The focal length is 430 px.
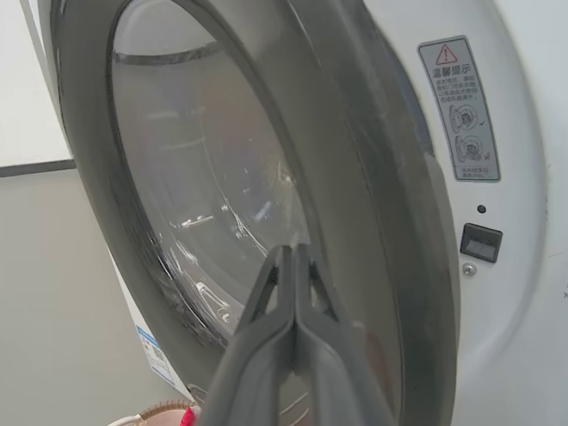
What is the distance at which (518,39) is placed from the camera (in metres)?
0.171

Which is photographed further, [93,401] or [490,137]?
[93,401]

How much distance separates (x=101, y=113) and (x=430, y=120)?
292 mm

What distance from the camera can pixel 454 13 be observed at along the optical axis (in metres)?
0.192

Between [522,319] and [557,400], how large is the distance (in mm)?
51

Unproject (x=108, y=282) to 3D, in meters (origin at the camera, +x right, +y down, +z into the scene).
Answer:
(-0.394, 0.156, 0.952)

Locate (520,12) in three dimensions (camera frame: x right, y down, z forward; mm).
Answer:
(96, -82, 166)

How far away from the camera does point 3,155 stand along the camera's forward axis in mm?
1457

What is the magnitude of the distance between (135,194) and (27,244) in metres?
0.869

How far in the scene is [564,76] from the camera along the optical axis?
6.59 inches

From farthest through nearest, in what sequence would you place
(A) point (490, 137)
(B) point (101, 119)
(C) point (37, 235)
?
(C) point (37, 235), (B) point (101, 119), (A) point (490, 137)

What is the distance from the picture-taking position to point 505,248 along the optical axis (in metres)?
0.233

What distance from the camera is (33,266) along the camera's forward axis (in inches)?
40.35

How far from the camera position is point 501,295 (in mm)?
246

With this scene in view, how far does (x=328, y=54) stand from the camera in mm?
120

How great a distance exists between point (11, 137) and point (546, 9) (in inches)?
65.57

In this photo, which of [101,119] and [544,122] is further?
[101,119]

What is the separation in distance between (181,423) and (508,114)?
18.72 inches

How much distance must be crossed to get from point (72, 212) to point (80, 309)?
0.469 meters

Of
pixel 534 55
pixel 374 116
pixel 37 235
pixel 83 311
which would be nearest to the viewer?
pixel 374 116

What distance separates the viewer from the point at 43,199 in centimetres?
133.5

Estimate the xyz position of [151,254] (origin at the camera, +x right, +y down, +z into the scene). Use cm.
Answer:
(-14.0, 4.3, 44.8)

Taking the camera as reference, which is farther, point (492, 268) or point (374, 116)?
point (492, 268)
